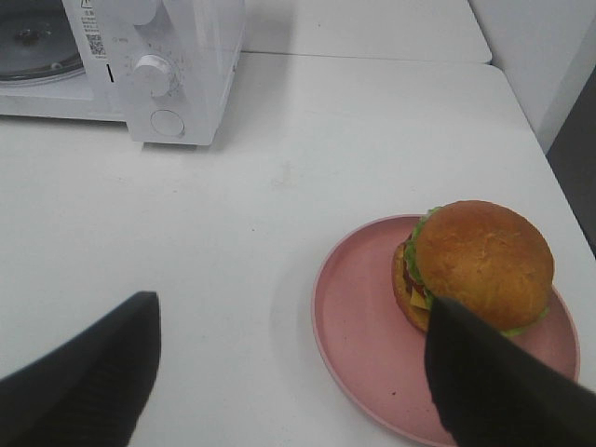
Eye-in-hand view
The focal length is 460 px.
**Question:** Would the pink plate at pixel (x=363, y=345) remain out ahead of the end effector after it moves 30 cm forward? Write 1 for yes and 0 for no.
**Answer:** 0

**Question:** Does reaching the microwave at pixel (x=178, y=65) mean moving the hand left or right?
**Answer:** left

**Question:** State whether the pink plate at pixel (x=363, y=345) appears left or right of the gripper.
**Answer:** Right for the pink plate at pixel (x=363, y=345).

**Question:** Please estimate how far the microwave at pixel (x=178, y=65) lies ahead of the gripper tips along its pointing axis. Report lengths in cm.
**Answer:** 37.6 cm.

